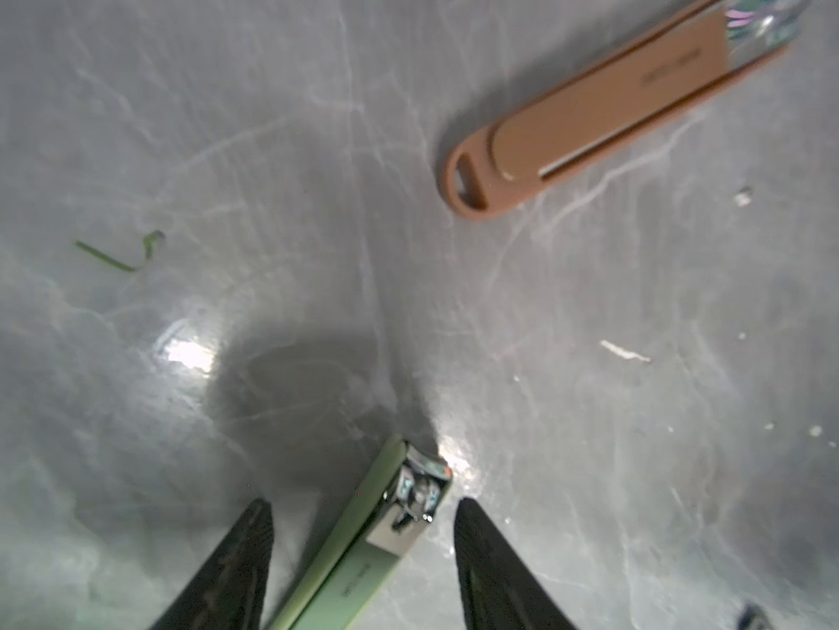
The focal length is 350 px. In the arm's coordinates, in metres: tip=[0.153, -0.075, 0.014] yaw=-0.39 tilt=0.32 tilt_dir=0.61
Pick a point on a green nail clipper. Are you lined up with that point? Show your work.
Green nail clipper: at (356, 573)
Where the gripper would land: (369, 516)
Error right in the picture ~ -0.004 m
Error up in the picture ~ -0.018 m
Picture right, in the arm's axes = (cos(yaw), sin(yaw)) = (cos(-0.39), sin(-0.39)) = (0.925, -0.380)
Picture up, in the arm's axes = (-sin(yaw), cos(yaw)) = (0.380, 0.925)
Move = error right * picture right + error up * picture up = -0.004 * (0.925, -0.380) + (-0.018) * (0.380, 0.925) = (-0.011, -0.015) m
Goal = tip + move = (0.153, -0.075) + (-0.011, -0.015) = (0.142, -0.090) m
Length of the move = sqrt((-0.011)**2 + (-0.015)**2) = 0.019 m
Lined up (within 0.02 m)? 0.019 < 0.02, so yes
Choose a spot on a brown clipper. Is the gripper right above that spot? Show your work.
Brown clipper: at (591, 114)
Where the gripper would land: (369, 516)
Error right in the picture ~ 0.051 m
Error up in the picture ~ 0.094 m
Picture right, in the arm's axes = (cos(yaw), sin(yaw)) = (cos(-0.39), sin(-0.39)) = (0.925, -0.380)
Picture up, in the arm's axes = (-sin(yaw), cos(yaw)) = (0.380, 0.925)
Move = error right * picture right + error up * picture up = 0.051 * (0.925, -0.380) + 0.094 * (0.380, 0.925) = (0.083, 0.068) m
Goal = tip + move = (0.153, -0.075) + (0.083, 0.068) = (0.236, -0.007) m
Length of the move = sqrt(0.083**2 + 0.068**2) = 0.107 m
Lined up (within 0.02 m)? 0.107 >= 0.02, so no
